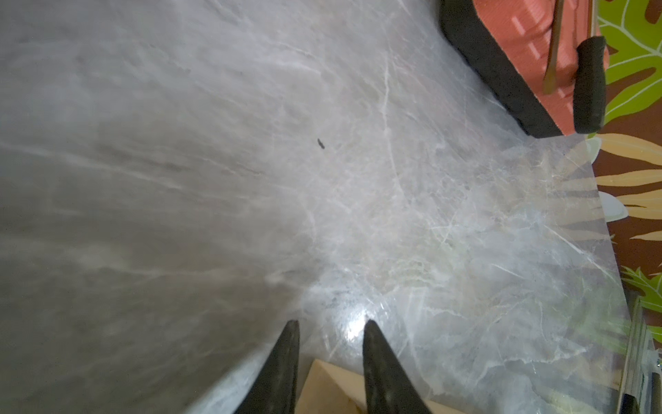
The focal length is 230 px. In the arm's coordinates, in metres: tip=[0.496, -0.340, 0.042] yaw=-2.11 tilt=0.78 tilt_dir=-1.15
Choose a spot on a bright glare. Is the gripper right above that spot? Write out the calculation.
Bright glare: at (354, 322)
Where the gripper would land: (306, 319)
Gap right in the image ≈ 0.030 m
Gap up in the image ≈ -0.007 m
Image right, in the arm's axes = (cos(yaw), sin(yaw)) = (cos(-2.11), sin(-2.11)) = (-0.513, -0.858)
Image up, in the arm's axes = (-sin(yaw), cos(yaw)) = (0.858, -0.513)
Move = gap right · image right + gap up · image up = 0.030 · (-0.513, -0.858) + (-0.007) · (0.858, -0.513) = (-0.021, -0.022) m
Target = tip + move = (0.496, -0.340) + (-0.021, -0.022) = (0.475, -0.362) m
Length of the move = √((-0.021)² + (-0.022)²) = 0.030 m
Lined up (within 0.02 m)? 0.030 ≥ 0.02, so no
